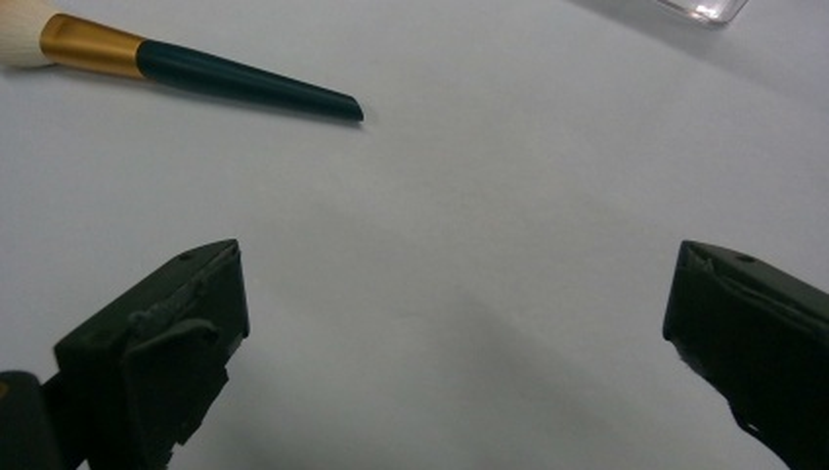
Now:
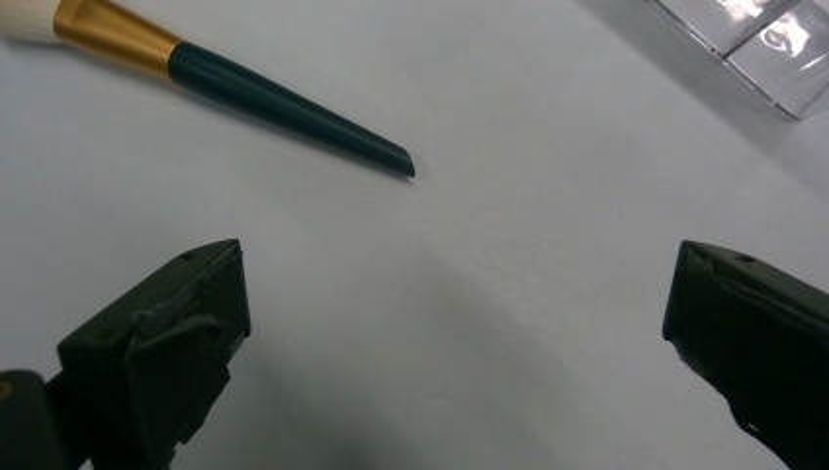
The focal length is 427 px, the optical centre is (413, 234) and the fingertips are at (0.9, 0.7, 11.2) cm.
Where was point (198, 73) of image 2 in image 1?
[164, 62]
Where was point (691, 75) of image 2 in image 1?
[611, 7]
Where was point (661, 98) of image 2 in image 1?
[587, 29]
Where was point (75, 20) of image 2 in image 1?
[57, 37]
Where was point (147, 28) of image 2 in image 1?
[117, 34]
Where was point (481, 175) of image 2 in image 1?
[428, 112]
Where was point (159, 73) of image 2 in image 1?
[130, 70]
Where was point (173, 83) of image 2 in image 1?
[144, 78]
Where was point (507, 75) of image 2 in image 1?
[441, 31]
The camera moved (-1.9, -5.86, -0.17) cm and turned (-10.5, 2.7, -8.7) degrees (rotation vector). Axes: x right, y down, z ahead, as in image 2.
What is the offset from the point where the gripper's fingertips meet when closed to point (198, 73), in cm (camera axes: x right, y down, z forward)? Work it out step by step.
Match in image 1: (164, 62)
Lens distortion: small
Without the rotation = (164, 62) rotated by (10.5, -2.7, 8.7) degrees = (146, -89)
Parallax in y = -89 - 73 = -162 px
Pixels from centre = -89 - 234 = -323 px
Depth = (focal length * move down - pixels from centre * move ahead) / parallax = (427 * (-5.86) - (-323) * (-0.17)) / (-162) = (-2502.22 - 54.91) / (-162) = -2557.13 / (-162) = 15.8 cm
Right of the camera = (x - centre x) * depth / focal length = (198 - 413) * 15.8 / 427 = -8.0 cm
Down from the camera = (y - centre y) * depth / focal length = (73 - 234) * 15.8 / 427 = -6.0 cm
Offset = (right, down, depth) - fingertips = (-8.0, -6.0, 15.8) - (0.9, 0.7, 11.2) = (-8.9, -6.7, 4.6) cm
Between the fingers? no
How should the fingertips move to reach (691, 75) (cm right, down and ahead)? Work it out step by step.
Match in image 1: (611, 7)
Lens distortion: small
Without the rotation = (611, 7) rotated by (10.5, -2.7, 8.7) degrees = (650, -62)
Parallax in y = -62 - 75 = -137 px
Pixels from centre = -62 - 234 = -296 px
Depth = (focal length * move down - pixels from centre * move ahead) / parallax = (427 * (-5.86) - (-296) * (-0.17)) / (-137) = (-2502.22 - 50.32) / (-137) = -2552.54 / (-137) = 18.6 cm
Right of the camera = (x - centre x) * depth / focal length = (691 - 413) * 18.6 / 427 = 12.1 cm
Down from the camera = (y - centre y) * depth / focal length = (75 - 234) * 18.6 / 427 = -6.9 cm
Offset = (right, down, depth) - fingertips = (12.1, -6.9, 18.6) - (0.9, 0.7, 11.2) = (11.2, -7.6, 7.4) cm
Between the fingers? no
